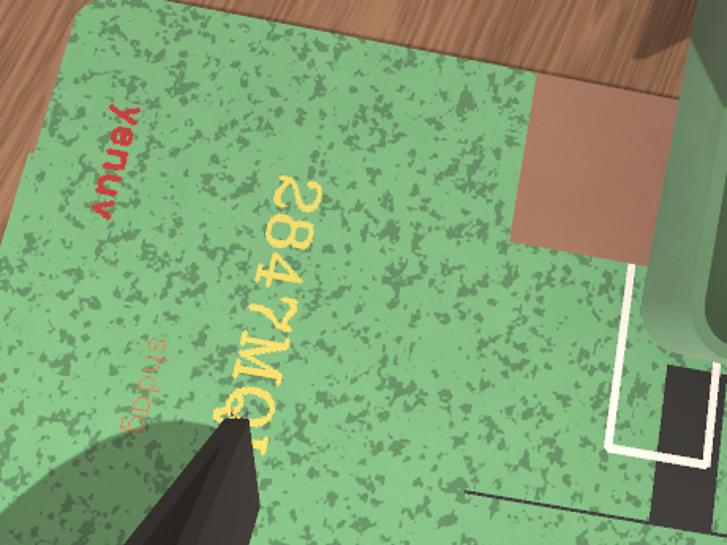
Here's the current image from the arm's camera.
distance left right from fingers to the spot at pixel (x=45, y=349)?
0.115 m left

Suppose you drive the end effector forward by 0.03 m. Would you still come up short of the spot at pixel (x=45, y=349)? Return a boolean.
True

